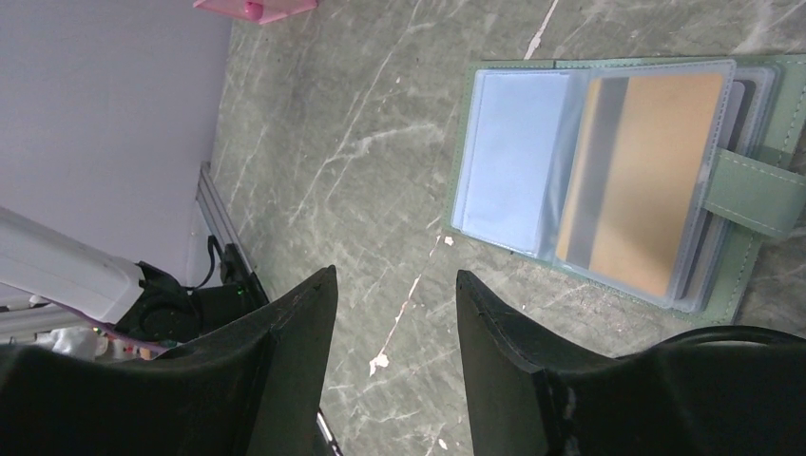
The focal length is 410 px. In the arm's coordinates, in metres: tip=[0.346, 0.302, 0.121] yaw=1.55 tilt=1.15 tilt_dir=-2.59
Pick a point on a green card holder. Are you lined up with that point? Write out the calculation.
Green card holder: at (757, 192)
Going straight down, the gripper lands at: (545, 263)
Gap right in the picture ≈ 0.086 m
Gap up in the picture ≈ 0.030 m
Picture right, in the arm's axes = (cos(yaw), sin(yaw)) = (cos(1.55), sin(1.55)) = (0.021, 1.000)
Picture up, in the arm's axes = (-sin(yaw), cos(yaw)) = (-1.000, 0.021)
Move = gap right · picture right + gap up · picture up = 0.086 · (0.021, 1.000) + 0.030 · (-1.000, 0.021) = (-0.028, 0.087) m
Goal = tip + move = (0.346, 0.302) + (-0.028, 0.087) = (0.318, 0.389) m
Distance to move = √((-0.028)² + 0.087²) = 0.091 m
Lined up (within 0.02 m)? 0.091 ≥ 0.02, so no
